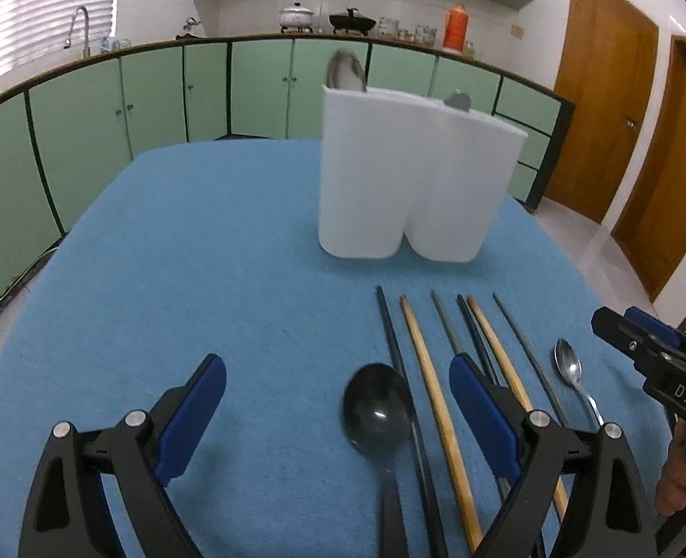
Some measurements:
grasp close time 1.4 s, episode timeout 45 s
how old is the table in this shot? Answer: Can't tell from the photo.
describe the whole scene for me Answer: A blue-topped table holds a white two-part utensil holder, with chopsticks and spoons laid out in front of it. Dark gripper jaws with blue pads show at the bottom, and another gripper is partly visible on the right. Behind the table is a kitchen with green cabinets, a curved counter and brown doors.
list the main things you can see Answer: Chopsticks, spoons, white utensil holder, blue table, grippers, green cabinets, pots, orange bottle, faucet, doors
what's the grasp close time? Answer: 1.4 s
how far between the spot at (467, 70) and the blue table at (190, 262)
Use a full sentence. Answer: As the crow flies, the spot at (467, 70) to the blue table at (190, 262) is 167.6 cm.
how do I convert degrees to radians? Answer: Multiply the degrees by pi and divide by 180.
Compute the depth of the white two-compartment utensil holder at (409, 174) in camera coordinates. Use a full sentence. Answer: The white two-compartment utensil holder at (409, 174) lies at roughly 19.0 cm from the camera.
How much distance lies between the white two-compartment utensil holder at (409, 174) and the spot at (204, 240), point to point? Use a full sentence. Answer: In the real scene, the white two-compartment utensil holder at (409, 174) and the spot at (204, 240) are separated by 16.9 cm, point to point.
